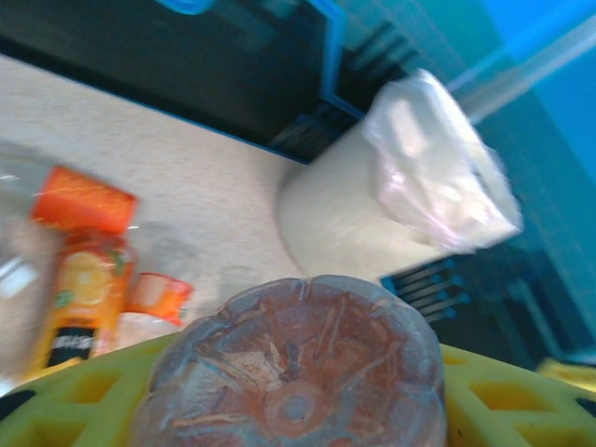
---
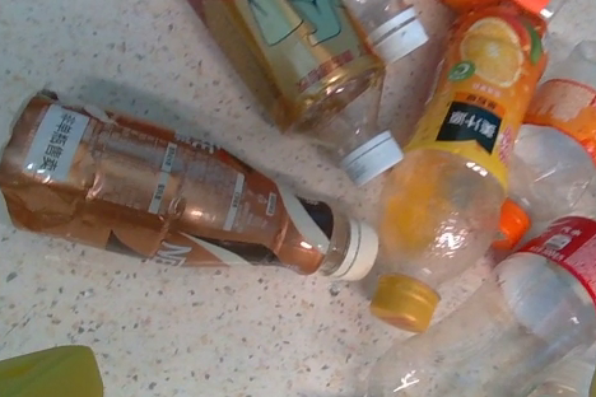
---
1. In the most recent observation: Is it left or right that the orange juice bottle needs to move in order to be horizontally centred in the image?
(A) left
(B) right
(A) left
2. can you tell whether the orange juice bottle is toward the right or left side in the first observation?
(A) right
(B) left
(B) left
